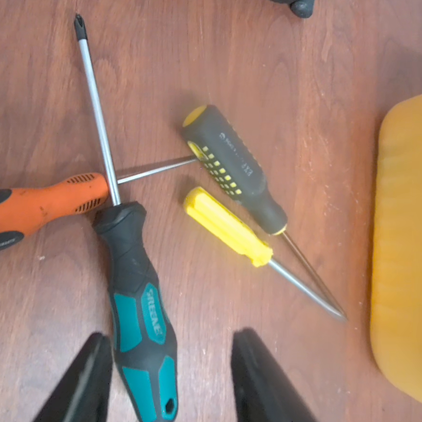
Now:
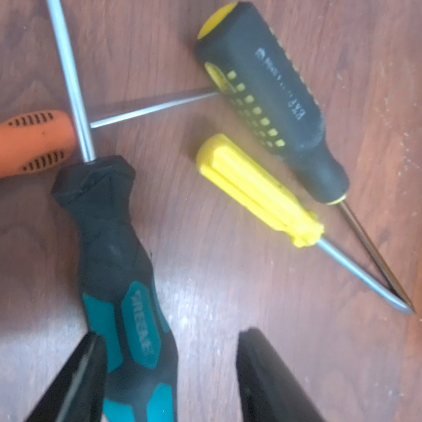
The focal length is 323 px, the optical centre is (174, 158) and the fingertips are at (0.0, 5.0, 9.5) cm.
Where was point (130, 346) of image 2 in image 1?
[147, 328]
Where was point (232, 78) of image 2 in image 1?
[205, 150]
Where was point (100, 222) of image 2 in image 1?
[125, 244]
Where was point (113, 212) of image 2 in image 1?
[133, 238]
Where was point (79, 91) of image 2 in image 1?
[110, 160]
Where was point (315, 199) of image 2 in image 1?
[265, 231]
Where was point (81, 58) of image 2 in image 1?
[109, 139]
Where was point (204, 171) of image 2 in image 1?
[190, 212]
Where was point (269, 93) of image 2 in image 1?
[229, 159]
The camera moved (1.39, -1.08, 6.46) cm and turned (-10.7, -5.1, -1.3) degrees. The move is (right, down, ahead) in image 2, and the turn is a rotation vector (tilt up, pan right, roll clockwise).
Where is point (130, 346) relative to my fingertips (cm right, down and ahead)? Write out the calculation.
In image 1: (147, 328)
Lens distortion: small
Without the rotation = (147, 328) rotated by (10.7, 5.1, 1.3) degrees = (174, 256)
Disparity in y = 256 - 346 = -90 px
Pixels from centre = 256 - 158 = 98 px
Depth = (focal length * move down - pixels from centre * move ahead) / disparity = (323 * (-1.08) - 98 * 6.46) / (-90) = (-348.84 - 633.08) / (-90) = -981.92 / (-90) = 10.9 cm
Right of the camera: about -1.5 cm
Down from the camera: about 5.9 cm
From the fingertips = (right, down, depth) - fingertips = (-1.5, 5.9, 10.9) - (0.0, 5.0, 9.5) = (-1.5, 0.9, 1.4) cm
Between the fingers? maybe
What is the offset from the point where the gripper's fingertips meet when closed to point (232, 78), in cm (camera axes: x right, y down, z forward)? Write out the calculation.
In image 1: (205, 150)
Lens distortion: small, but non-square pixels can throw off triangulation
Depth: about 12.0 cm
Right of the camera: about 2.1 cm
Down from the camera: about -2.8 cm
From the fingertips = (right, down, depth) - fingertips = (2.1, -2.8, 12.0) - (0.0, 5.0, 9.5) = (2.1, -7.8, 2.5) cm
Between the fingers? no
